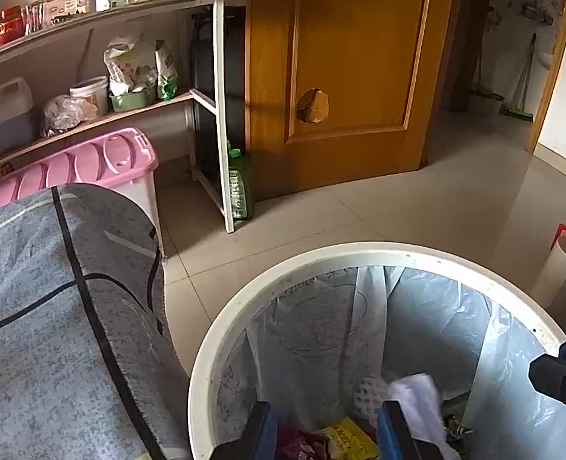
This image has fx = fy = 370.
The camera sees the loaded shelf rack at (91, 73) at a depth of 42 inches.
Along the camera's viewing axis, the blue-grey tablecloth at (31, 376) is 7 inches out.
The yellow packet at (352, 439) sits 10 inches from the camera.
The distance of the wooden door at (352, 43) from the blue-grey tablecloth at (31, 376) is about 48 inches.
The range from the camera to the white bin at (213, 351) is 8 inches.
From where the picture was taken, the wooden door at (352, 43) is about 44 inches away.
